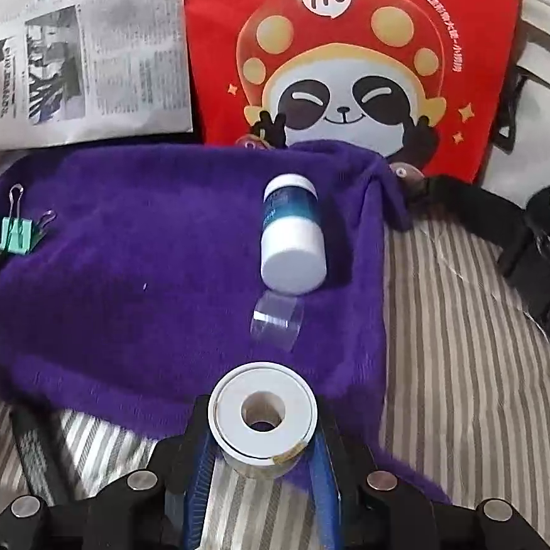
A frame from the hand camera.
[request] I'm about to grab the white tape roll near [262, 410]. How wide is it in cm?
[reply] 3.0 cm or so.
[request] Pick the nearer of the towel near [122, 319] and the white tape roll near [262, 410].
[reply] The white tape roll is nearer.
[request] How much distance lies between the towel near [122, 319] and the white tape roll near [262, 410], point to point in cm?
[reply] ~13.7 cm
